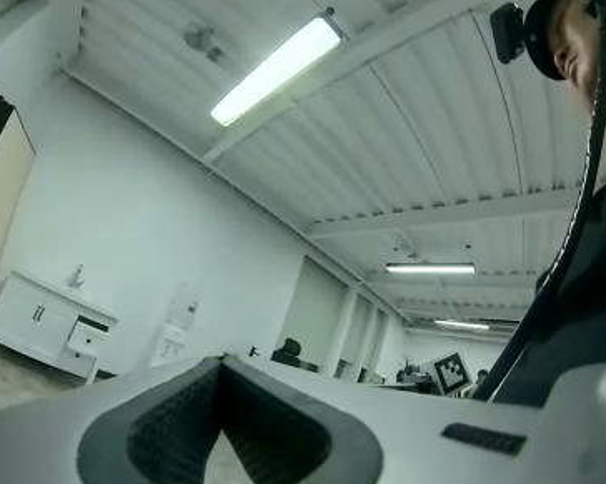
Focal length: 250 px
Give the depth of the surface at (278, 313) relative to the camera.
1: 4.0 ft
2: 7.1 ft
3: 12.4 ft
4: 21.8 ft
3
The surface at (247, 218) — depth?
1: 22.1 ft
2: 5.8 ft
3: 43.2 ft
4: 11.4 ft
4
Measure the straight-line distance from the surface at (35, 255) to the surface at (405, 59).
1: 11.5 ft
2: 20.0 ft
1
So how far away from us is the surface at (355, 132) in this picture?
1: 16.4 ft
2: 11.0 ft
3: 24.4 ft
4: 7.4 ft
4
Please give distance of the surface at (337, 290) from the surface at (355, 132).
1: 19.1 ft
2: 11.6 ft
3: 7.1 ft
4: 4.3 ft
2
